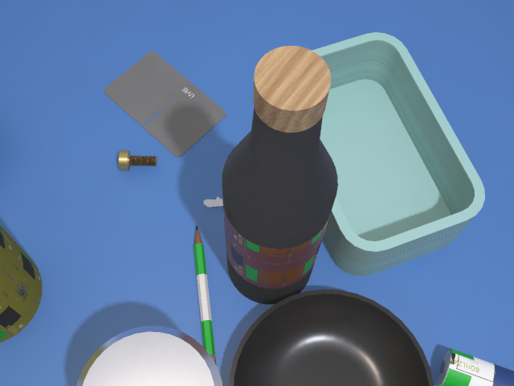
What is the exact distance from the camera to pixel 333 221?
43.2cm

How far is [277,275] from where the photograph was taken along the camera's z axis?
1.296ft

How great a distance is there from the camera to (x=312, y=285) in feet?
1.521

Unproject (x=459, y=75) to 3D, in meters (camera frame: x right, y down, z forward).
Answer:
(0.164, -0.095, 0.537)

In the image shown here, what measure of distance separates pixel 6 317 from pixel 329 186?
0.727 ft

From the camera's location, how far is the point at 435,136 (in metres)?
0.468

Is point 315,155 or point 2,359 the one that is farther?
point 2,359

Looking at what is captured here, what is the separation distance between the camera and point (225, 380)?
17.17 inches

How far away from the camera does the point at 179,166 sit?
1.636ft

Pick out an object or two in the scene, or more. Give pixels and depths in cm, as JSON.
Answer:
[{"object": "card", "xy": [165, 103], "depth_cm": 52.0}, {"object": "pencil", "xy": [204, 296], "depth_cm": 45.2}]

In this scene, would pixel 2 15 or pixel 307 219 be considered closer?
pixel 307 219

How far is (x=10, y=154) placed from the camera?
0.500 m

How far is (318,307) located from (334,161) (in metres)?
0.118

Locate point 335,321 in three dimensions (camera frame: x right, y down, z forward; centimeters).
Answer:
(5.2, 8.5, 44.3)

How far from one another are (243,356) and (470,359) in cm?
14.4

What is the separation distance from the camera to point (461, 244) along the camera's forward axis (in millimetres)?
478

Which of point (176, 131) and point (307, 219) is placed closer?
point (307, 219)

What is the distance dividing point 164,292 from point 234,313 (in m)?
0.050
